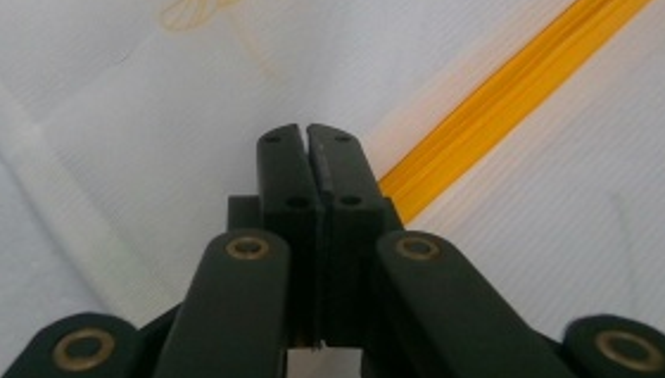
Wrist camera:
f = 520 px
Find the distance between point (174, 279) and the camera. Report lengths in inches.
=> The camera is 4.2 inches from point (174, 279).
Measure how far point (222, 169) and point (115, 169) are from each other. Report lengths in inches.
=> It's about 0.9 inches.
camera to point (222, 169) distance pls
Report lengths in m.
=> Estimated at 0.113 metres.
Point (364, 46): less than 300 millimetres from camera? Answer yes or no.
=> Yes.
